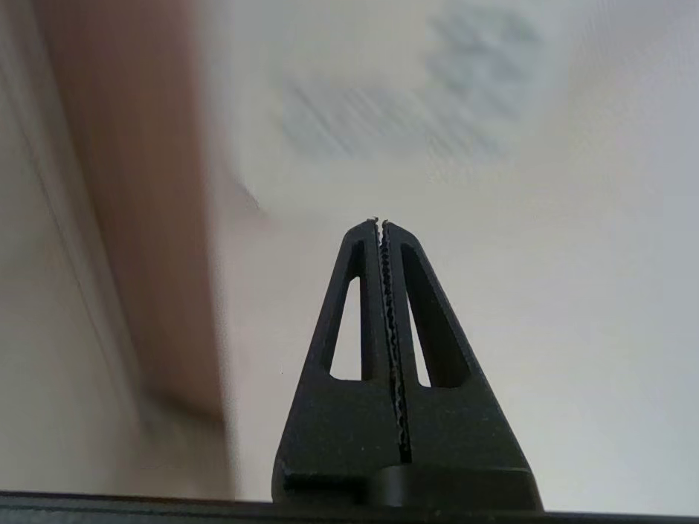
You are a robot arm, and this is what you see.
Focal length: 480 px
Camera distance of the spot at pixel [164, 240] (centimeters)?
Depth: 68.7 centimeters.
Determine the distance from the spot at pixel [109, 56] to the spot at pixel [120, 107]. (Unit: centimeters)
They're about 5.8 centimeters apart.
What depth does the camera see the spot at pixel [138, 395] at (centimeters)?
84.0 centimeters or so.
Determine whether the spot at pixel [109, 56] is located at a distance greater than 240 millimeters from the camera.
yes
